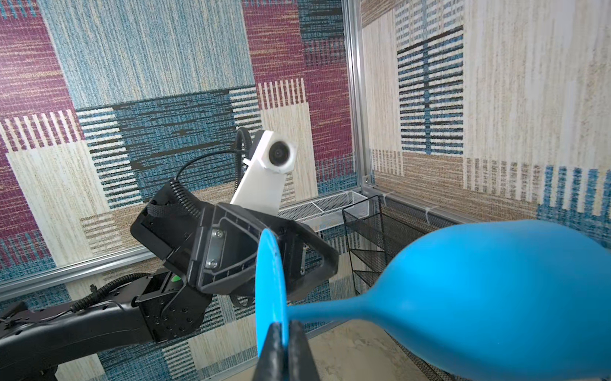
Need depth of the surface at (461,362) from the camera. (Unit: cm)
I'd say 11.9 cm.

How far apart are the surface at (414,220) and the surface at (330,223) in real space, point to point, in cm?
roughly 20.8 cm

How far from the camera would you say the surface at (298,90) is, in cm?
68.4 cm.

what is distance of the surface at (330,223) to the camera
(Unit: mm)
I'd say 694 mm.

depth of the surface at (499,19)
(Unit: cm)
Estimated at 41.1 cm.

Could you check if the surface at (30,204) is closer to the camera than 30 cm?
Nope

